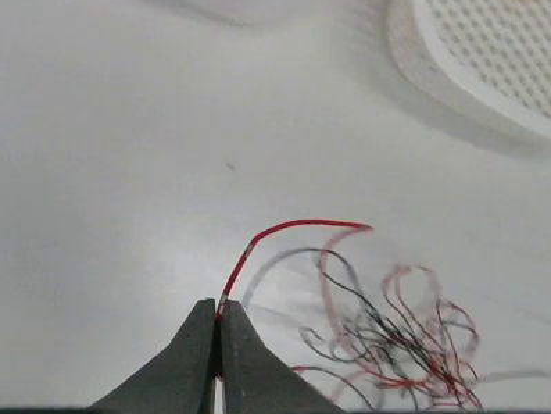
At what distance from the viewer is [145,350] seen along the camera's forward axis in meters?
0.38

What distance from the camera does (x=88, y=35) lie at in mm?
377

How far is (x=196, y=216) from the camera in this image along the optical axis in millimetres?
390

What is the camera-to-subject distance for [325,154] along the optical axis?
0.42 metres

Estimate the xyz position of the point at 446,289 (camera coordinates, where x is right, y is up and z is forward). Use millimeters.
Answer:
(133, -67, 441)

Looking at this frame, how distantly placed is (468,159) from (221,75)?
20.8 centimetres

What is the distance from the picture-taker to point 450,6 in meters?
0.45

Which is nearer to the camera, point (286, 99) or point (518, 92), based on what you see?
point (286, 99)

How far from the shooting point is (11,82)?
361 millimetres

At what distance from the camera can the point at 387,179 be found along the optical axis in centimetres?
43.2

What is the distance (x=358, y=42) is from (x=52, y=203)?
25.9 cm

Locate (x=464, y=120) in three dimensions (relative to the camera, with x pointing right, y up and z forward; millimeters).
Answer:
(147, 68, 452)

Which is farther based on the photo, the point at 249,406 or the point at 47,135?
the point at 47,135

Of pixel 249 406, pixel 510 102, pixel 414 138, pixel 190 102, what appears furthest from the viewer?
pixel 414 138

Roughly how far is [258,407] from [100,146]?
1.094 feet

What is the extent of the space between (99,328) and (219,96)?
7.46 inches

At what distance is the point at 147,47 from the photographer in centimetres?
38.8

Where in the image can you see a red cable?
(300,222)
